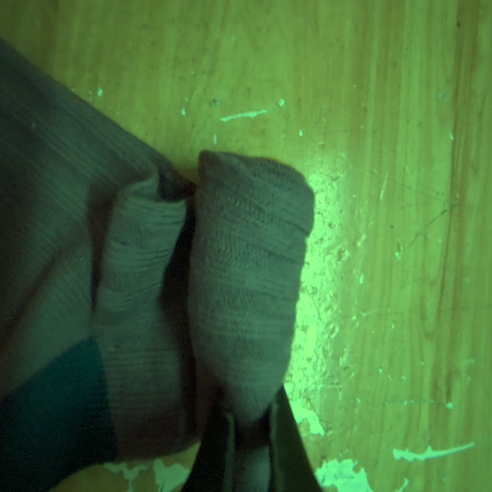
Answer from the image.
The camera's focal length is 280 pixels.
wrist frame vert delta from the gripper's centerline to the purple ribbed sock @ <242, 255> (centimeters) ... 4.8 up
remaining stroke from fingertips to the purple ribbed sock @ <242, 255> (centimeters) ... 0.8
